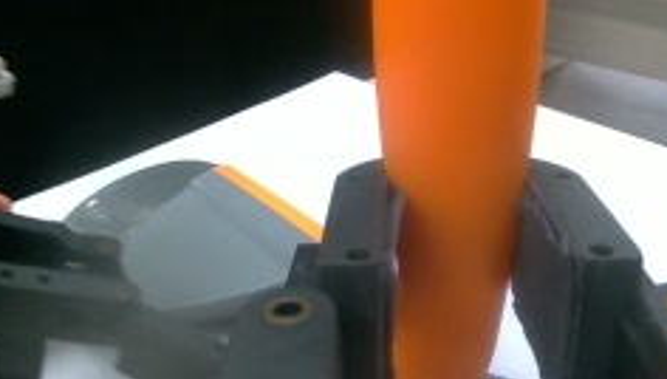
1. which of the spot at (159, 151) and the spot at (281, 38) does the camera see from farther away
The spot at (281, 38)
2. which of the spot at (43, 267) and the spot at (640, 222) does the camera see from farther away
The spot at (640, 222)
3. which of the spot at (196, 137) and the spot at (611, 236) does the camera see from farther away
The spot at (196, 137)
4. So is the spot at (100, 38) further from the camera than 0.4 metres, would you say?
Yes
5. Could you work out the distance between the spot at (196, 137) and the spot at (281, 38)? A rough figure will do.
0.49 metres
